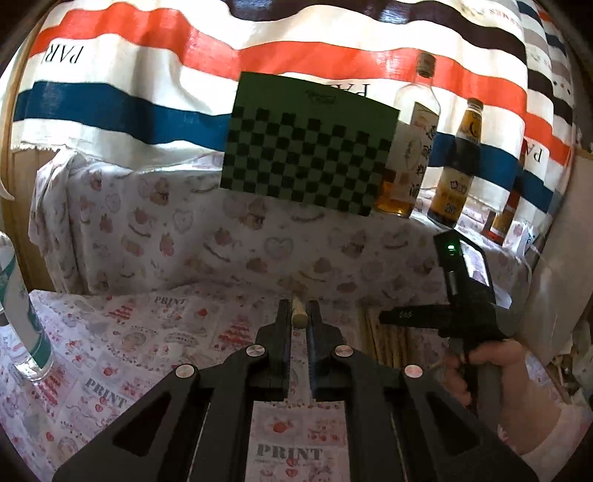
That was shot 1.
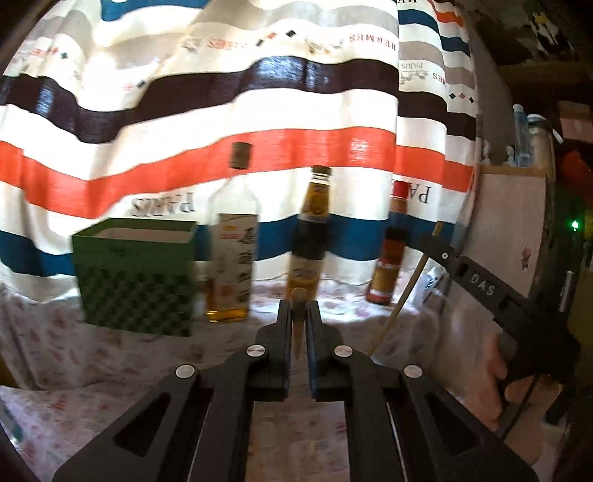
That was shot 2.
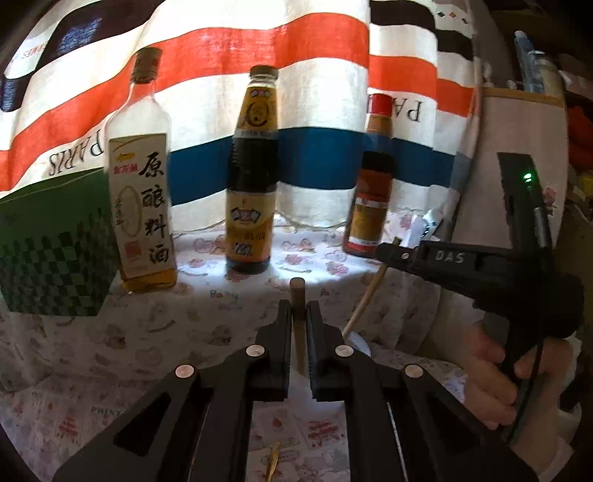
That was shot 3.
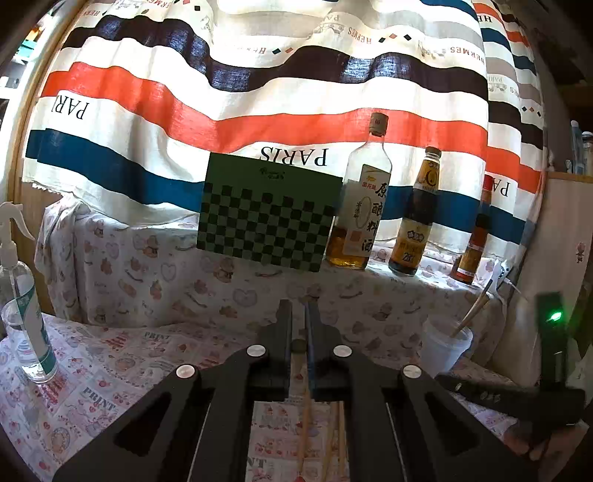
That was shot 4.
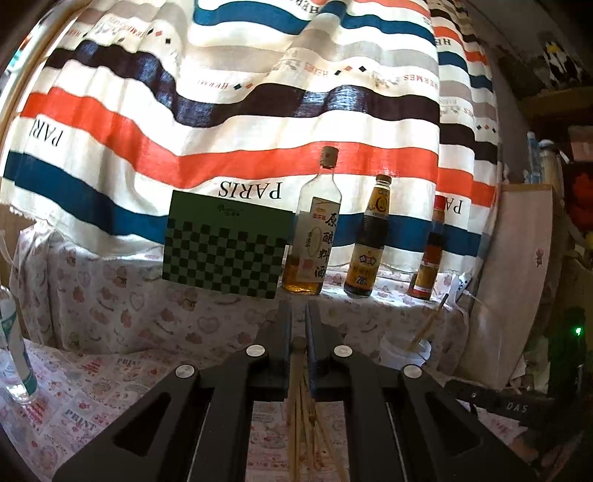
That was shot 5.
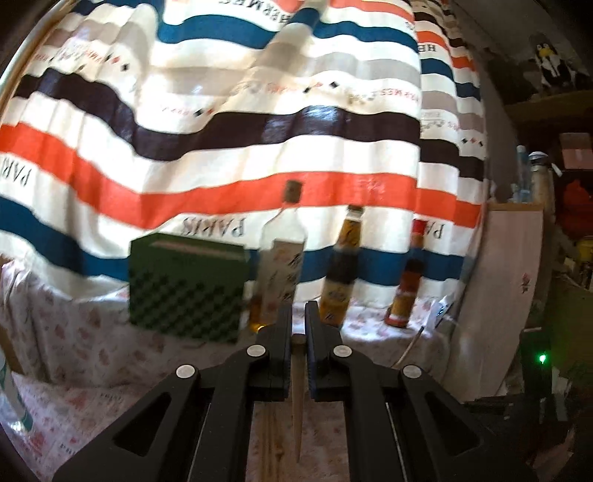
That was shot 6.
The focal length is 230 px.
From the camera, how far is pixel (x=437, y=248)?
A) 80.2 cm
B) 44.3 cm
B
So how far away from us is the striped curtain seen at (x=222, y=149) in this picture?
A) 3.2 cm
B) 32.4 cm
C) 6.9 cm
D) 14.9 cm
B
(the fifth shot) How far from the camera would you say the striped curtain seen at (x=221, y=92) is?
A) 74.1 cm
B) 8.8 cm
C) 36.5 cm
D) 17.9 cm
C
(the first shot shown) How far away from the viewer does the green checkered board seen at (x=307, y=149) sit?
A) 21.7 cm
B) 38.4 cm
A
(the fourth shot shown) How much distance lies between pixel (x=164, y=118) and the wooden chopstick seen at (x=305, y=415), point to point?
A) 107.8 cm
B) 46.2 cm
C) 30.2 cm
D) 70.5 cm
B
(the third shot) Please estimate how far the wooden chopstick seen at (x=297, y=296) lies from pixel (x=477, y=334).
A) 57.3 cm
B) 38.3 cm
B
